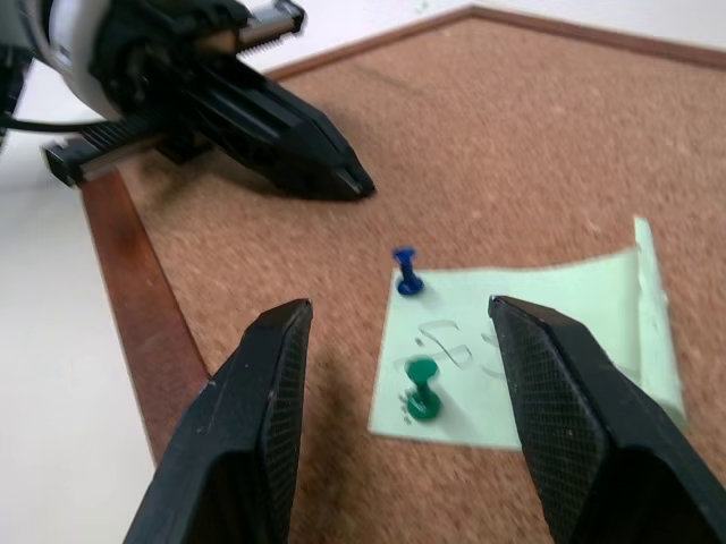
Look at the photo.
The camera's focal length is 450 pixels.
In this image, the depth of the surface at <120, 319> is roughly 13.3 cm.
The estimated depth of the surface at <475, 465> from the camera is 9.0 cm.
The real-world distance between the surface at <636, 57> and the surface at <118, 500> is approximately 29.1 cm.
